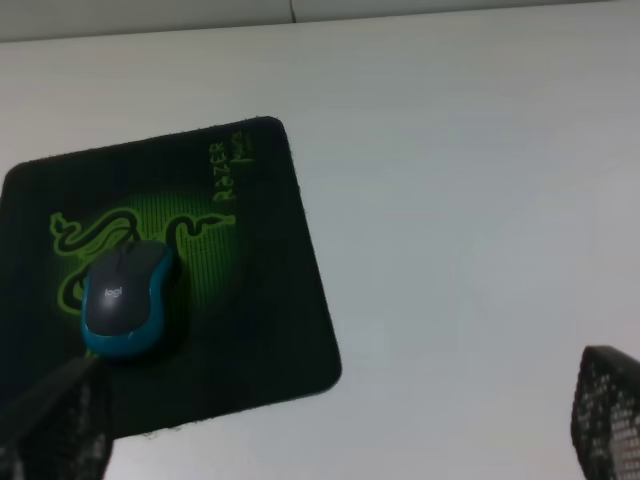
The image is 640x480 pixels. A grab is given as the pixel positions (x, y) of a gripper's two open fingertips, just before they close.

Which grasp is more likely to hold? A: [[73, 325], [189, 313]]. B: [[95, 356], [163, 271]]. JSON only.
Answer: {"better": "A", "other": "finger_hits_object"}

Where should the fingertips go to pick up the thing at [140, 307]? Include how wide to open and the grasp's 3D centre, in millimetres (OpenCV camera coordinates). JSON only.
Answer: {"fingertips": [[79, 308], [186, 296]], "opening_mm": 75, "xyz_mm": [-130, 41, 424]}

